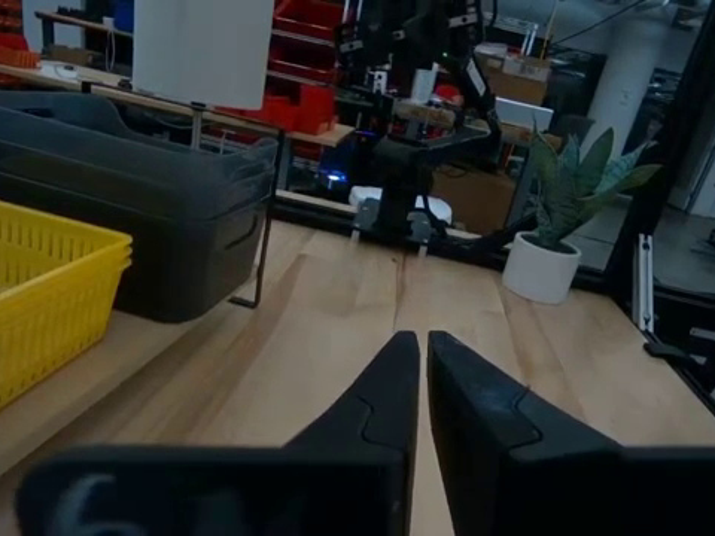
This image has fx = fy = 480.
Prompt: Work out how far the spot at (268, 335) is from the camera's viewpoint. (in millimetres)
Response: 456

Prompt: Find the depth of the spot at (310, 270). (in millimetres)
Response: 620

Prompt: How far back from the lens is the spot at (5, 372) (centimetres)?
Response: 23.8

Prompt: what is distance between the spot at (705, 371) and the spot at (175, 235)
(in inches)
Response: 31.9

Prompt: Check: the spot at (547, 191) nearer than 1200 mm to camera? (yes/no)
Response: Yes

